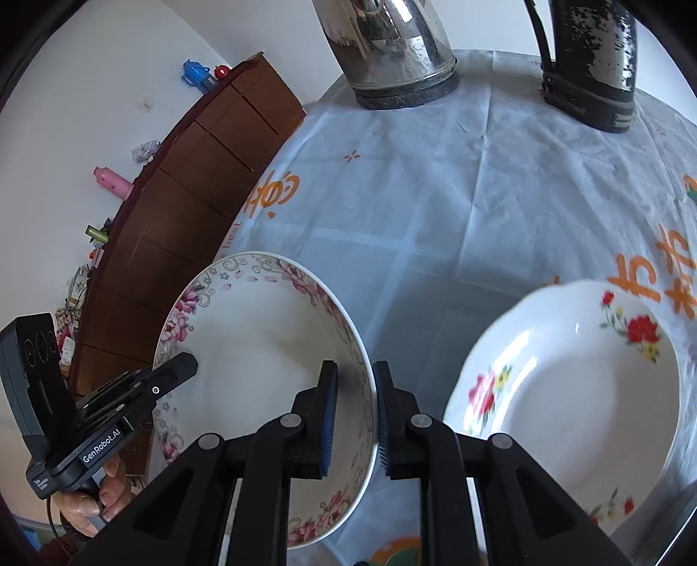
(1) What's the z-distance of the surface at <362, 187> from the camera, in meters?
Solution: 0.252 meters
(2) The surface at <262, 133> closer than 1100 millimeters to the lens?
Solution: Nope
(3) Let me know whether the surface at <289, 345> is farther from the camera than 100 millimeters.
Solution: Yep
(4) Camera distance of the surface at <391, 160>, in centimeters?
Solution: 24.9 centimeters
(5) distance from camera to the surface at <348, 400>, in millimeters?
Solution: 122 millimeters
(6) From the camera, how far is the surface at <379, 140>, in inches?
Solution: 10.6 inches
